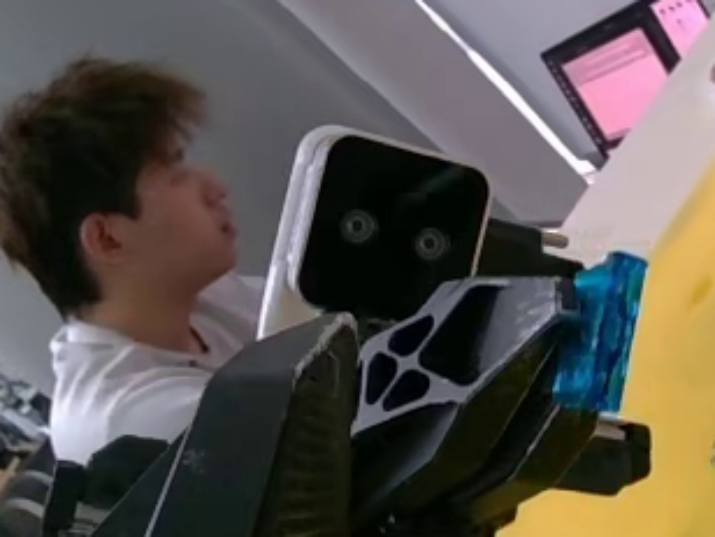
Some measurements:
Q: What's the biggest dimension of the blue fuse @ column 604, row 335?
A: 2 cm
